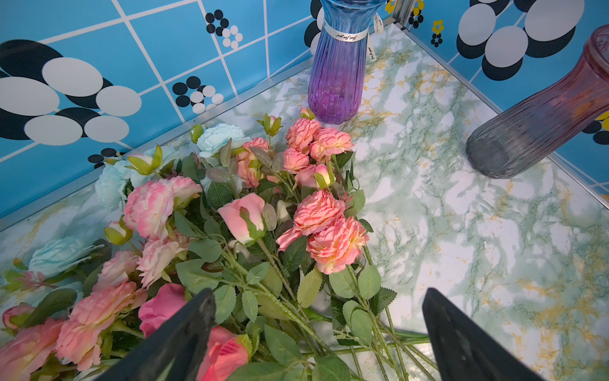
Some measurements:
Sideways distance, fingertips to the vase at (508, 144) in mm? Just the number. Positive means right. 324
Along the gripper's forward direction, how far do the fingertips have left to the vase at (508, 144) in mm? Just the number. 279
